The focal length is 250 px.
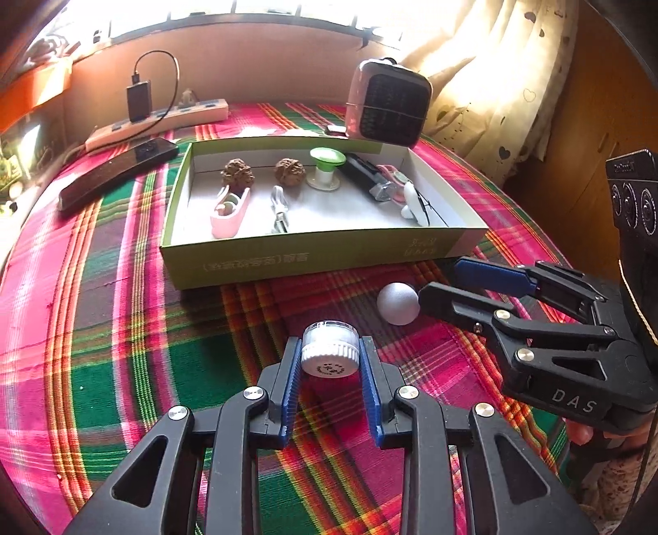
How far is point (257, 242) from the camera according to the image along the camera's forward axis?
123 mm

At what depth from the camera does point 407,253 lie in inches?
6.80

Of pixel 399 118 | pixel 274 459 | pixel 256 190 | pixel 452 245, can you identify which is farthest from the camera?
pixel 399 118

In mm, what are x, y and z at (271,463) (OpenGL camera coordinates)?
(-26, -82, -90)

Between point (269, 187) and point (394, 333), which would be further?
point (269, 187)

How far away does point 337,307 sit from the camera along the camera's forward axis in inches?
5.91

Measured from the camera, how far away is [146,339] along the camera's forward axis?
11.1 centimetres

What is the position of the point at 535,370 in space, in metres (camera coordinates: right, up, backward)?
(0.070, -0.031, -0.061)

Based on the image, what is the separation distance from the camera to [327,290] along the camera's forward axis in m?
0.156

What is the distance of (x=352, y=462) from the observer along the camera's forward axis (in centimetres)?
9.6

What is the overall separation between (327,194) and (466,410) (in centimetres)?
20.1

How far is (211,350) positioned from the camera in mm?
118

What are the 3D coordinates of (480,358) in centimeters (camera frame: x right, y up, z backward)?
(10.4, -5.3, -14.5)

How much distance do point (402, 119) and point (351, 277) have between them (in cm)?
26.7

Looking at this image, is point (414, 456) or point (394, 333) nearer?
point (414, 456)

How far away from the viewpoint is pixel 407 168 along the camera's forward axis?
26.9 centimetres

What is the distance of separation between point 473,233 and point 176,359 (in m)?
0.226

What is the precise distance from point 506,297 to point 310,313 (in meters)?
0.178

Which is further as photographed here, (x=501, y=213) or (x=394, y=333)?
(x=501, y=213)

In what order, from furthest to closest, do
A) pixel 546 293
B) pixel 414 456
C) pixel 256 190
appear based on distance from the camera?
1. pixel 256 190
2. pixel 546 293
3. pixel 414 456

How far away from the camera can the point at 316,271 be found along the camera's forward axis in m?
0.159

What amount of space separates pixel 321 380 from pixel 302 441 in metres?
0.033
